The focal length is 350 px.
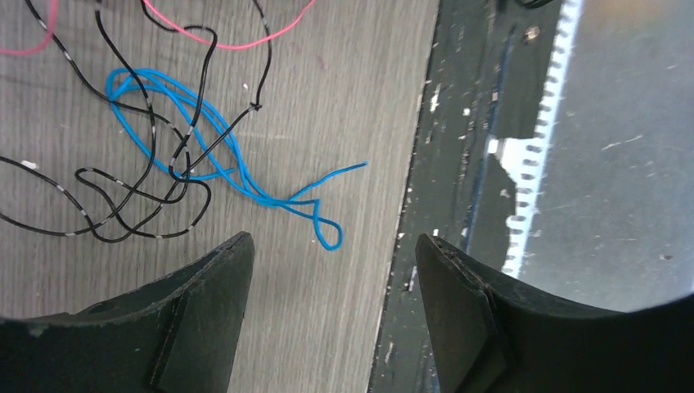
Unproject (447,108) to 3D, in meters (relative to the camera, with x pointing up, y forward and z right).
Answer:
(0.059, 0.233, 0.066)

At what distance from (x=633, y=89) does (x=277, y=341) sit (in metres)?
0.366

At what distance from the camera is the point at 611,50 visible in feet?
0.959

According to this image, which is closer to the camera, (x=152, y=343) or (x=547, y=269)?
(x=152, y=343)

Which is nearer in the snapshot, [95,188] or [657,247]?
[95,188]

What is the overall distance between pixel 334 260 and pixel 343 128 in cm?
8.0

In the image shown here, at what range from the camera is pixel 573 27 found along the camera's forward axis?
0.877ft

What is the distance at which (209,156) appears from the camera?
6.93 inches

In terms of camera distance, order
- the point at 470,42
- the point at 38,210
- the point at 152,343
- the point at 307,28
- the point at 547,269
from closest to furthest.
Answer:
1. the point at 152,343
2. the point at 38,210
3. the point at 307,28
4. the point at 470,42
5. the point at 547,269

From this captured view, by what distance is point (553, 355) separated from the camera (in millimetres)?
57

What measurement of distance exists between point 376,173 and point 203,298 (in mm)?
146

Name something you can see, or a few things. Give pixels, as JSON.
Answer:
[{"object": "blue cable", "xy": [217, 160]}]

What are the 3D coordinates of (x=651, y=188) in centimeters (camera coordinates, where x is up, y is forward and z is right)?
(0.9, 36.1, 31.5)

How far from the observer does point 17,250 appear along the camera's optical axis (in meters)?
0.150

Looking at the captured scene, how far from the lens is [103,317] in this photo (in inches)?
2.52

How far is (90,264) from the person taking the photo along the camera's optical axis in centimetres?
16.2

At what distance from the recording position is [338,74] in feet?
0.646

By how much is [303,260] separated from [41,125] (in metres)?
0.137
